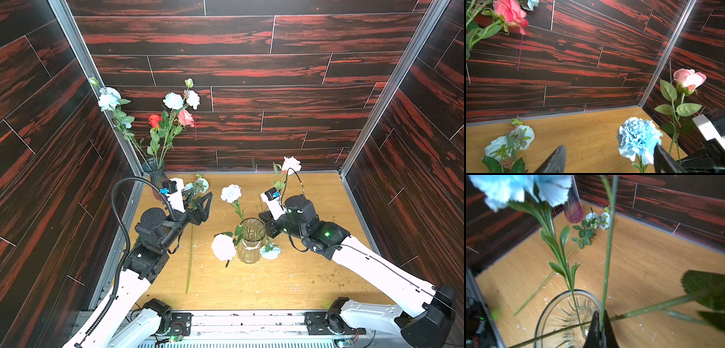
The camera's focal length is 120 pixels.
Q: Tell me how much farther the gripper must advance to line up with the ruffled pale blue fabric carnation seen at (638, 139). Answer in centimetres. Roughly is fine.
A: 5 cm
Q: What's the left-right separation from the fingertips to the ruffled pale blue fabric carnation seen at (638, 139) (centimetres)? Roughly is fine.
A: Right 4 cm
